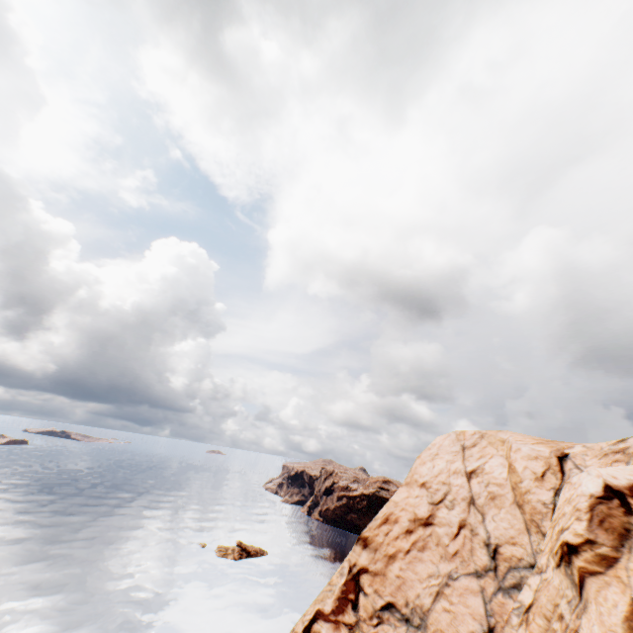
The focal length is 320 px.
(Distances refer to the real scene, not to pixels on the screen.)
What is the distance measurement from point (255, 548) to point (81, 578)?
30.5 metres

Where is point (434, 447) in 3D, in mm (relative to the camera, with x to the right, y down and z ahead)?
(18684, 20716, 50031)

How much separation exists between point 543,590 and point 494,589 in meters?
15.7

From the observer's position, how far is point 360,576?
4222 centimetres

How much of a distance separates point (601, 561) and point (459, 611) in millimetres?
22409

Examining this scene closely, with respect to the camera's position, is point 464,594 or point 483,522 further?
point 483,522

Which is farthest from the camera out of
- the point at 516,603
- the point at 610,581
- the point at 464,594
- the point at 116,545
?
the point at 116,545

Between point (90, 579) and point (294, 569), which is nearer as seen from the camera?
point (90, 579)

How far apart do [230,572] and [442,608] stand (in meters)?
37.2

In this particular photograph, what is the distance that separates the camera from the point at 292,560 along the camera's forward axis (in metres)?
63.7

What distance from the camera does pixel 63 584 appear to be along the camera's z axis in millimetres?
42594

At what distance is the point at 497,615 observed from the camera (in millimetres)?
29688

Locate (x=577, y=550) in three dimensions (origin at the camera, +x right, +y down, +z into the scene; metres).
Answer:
(14.68, 13.18, 17.83)

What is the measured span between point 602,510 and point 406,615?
95.9 ft

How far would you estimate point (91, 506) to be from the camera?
254 ft

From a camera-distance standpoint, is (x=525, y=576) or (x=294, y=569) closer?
(x=525, y=576)

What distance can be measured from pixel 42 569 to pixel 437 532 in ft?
183

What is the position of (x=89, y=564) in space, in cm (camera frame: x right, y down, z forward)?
(-3512, 3833, 4897)

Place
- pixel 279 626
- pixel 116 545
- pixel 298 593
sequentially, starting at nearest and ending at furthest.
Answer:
1. pixel 279 626
2. pixel 298 593
3. pixel 116 545

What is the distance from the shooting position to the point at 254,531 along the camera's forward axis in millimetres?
78375

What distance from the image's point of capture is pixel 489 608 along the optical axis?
30.7 metres

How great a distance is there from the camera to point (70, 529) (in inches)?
2416

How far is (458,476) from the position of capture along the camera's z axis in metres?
43.1
